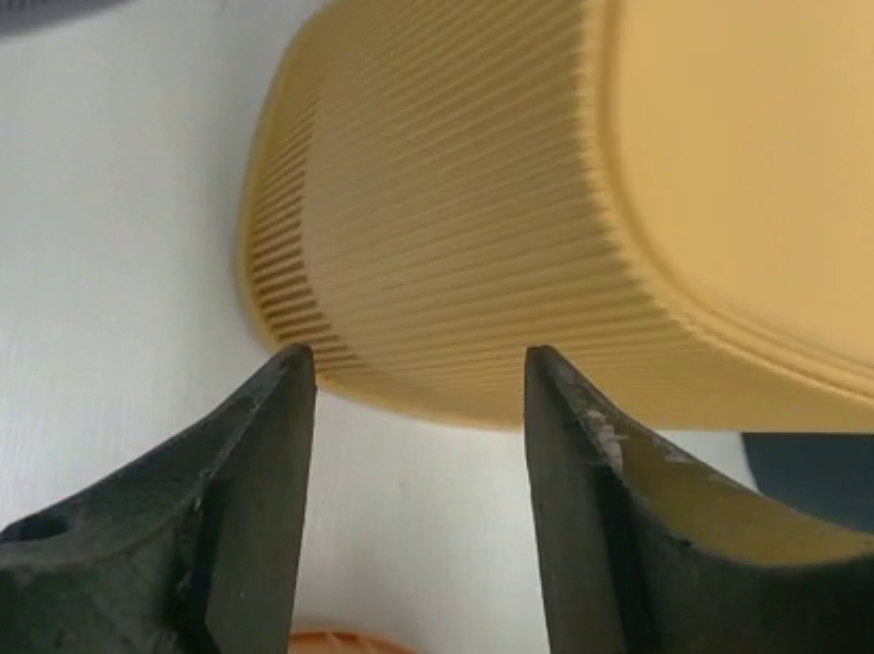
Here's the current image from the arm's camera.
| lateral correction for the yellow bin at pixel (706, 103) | Right by 0.067 meters. |
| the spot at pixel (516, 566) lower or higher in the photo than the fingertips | Lower. |
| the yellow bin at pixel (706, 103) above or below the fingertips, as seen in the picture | Above. |
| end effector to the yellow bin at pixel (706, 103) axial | 0.068 meters. |
